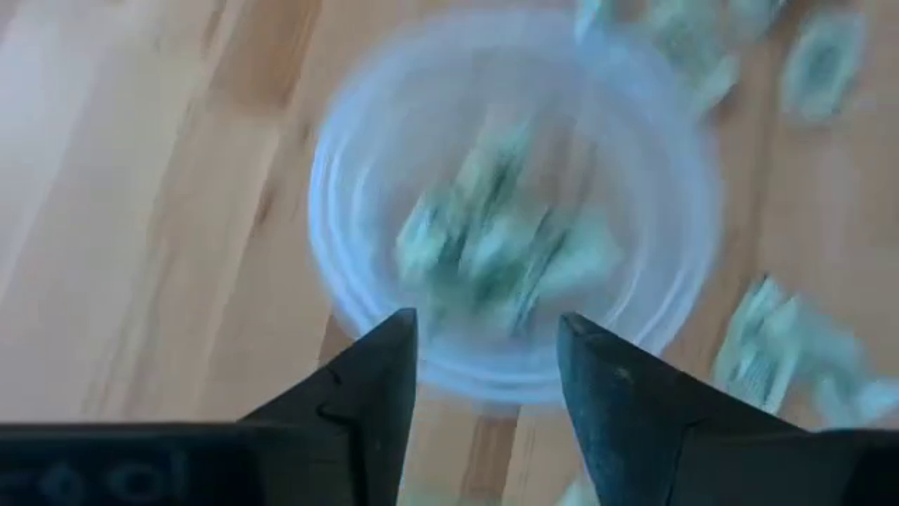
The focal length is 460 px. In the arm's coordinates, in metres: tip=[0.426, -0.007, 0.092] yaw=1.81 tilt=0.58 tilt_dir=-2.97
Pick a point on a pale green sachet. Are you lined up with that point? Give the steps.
Pale green sachet: pixel (829, 49)
Going straight down, the gripper lands at: (469, 349)
Gap right in the image ~ 0.182 m
Gap up in the image ~ 0.146 m
Image right, in the arm's axes = (cos(yaw), sin(yaw)) = (cos(1.81), sin(1.81)) = (-0.237, 0.972)
Image up, in the arm's axes = (-sin(yaw), cos(yaw)) = (-0.972, -0.237)
Move = gap right * image right + gap up * image up = 0.182 * (-0.237, 0.972) + 0.146 * (-0.972, -0.237) = (-0.185, 0.142) m
Goal = tip + move = (0.426, -0.007) + (-0.185, 0.142) = (0.241, 0.135) m
Distance to move = sqrt((-0.185)**2 + 0.142**2) = 0.233 m
Lined up (within 0.02 m)? 0.233 >= 0.02, so no
